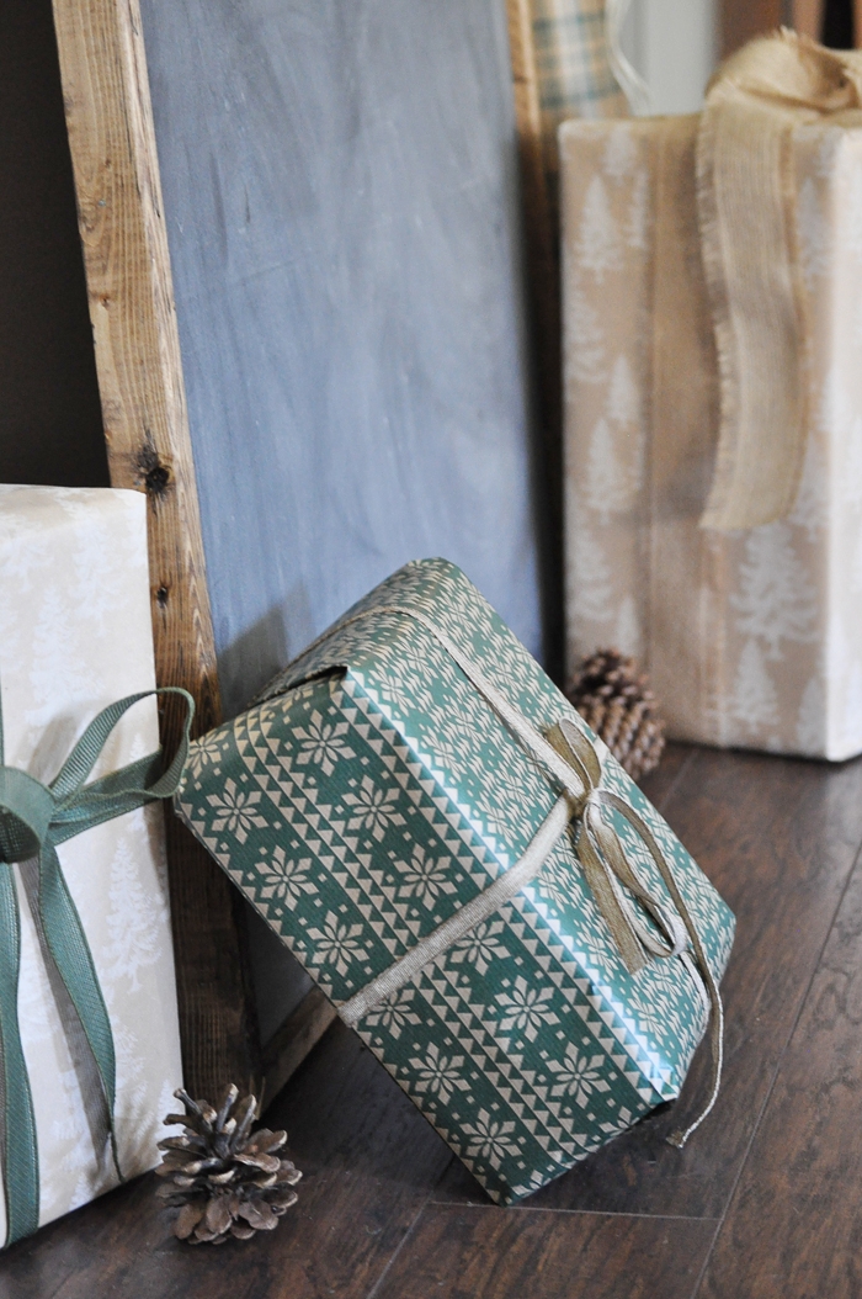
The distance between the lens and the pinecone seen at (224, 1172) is 0.870 metres.
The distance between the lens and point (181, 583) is 0.895 metres.
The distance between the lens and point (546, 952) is 0.832 metres.
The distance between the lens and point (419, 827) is 0.825 metres.
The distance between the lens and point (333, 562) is 1.035 metres.
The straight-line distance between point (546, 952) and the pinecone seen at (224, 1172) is 0.168 metres.
